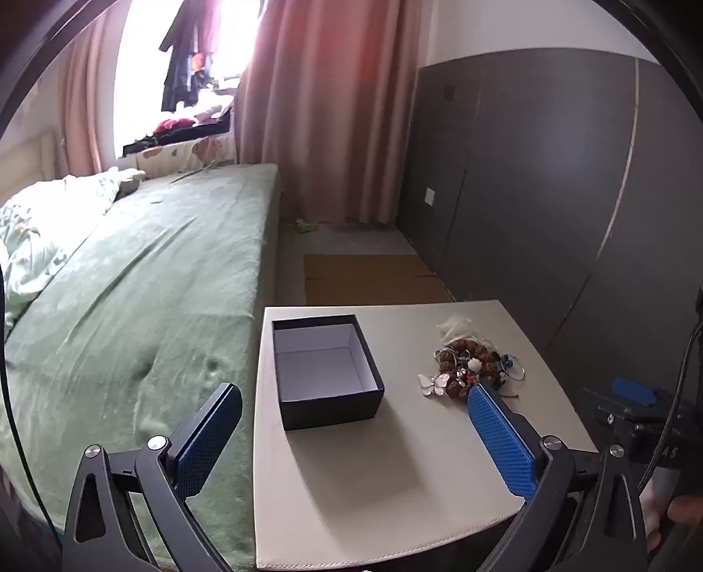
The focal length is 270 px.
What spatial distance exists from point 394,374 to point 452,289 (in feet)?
3.215

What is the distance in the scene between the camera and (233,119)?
3.897 ft

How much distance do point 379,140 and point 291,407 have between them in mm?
1579

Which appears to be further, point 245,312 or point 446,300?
point 446,300

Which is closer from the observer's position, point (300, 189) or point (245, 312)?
point (245, 312)

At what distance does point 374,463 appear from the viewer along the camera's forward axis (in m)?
0.240

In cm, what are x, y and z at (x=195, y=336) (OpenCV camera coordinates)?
(-22.8, 4.4, 34.1)

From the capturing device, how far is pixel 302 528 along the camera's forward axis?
7.00 inches

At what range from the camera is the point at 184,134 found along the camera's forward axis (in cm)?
123.0

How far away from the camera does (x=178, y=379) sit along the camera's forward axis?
0.283 metres

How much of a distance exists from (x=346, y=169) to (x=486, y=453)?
5.041 feet

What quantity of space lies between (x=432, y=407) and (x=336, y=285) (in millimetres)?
967

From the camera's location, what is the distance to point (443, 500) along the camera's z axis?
20.7 cm

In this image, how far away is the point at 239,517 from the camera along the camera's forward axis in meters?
0.177

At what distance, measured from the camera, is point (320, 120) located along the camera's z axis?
4.112ft

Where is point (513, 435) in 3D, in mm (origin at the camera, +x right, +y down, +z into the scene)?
(50, 41, 67)

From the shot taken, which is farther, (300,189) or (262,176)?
(300,189)

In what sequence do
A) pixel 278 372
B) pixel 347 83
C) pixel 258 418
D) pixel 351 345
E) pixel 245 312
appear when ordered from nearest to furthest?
1. pixel 258 418
2. pixel 278 372
3. pixel 351 345
4. pixel 245 312
5. pixel 347 83

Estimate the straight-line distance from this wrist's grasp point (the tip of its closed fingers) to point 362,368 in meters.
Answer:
0.175

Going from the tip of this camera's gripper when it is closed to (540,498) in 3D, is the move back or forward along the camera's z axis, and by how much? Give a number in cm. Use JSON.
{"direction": "back", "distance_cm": 9.0}

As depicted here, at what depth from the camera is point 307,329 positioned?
0.325 m

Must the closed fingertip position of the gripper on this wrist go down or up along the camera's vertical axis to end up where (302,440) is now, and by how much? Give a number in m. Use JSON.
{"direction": "down", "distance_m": 0.104}

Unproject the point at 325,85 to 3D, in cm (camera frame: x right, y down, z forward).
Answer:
(-15.5, -121.1, 111.6)

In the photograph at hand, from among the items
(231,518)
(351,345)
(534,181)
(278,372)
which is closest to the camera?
(231,518)

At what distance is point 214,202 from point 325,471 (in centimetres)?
91.7

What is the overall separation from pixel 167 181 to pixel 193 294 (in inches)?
47.92

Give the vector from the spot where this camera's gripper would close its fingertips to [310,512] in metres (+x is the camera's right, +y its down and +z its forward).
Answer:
(-0.039, 0.152, 0.061)
